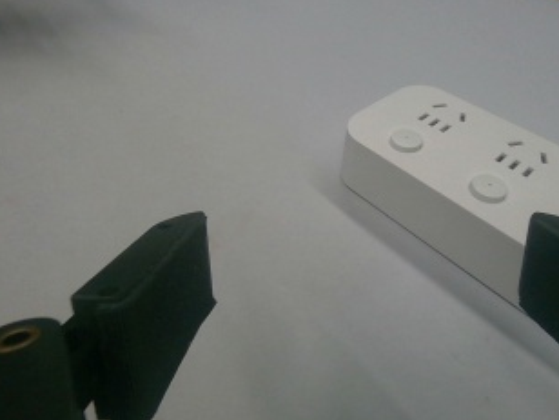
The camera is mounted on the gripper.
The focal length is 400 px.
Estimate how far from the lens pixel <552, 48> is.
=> 29.5 cm
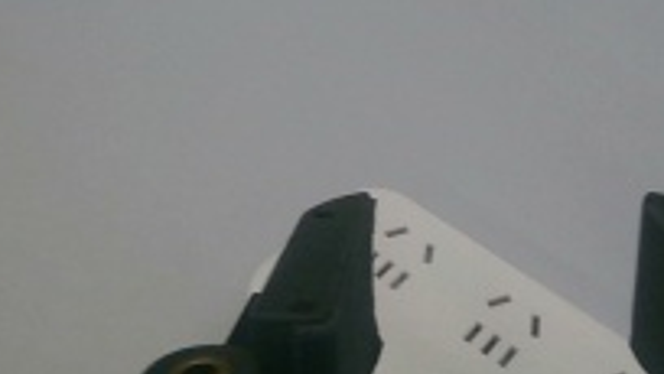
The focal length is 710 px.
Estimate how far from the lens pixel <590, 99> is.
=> 32.1 cm
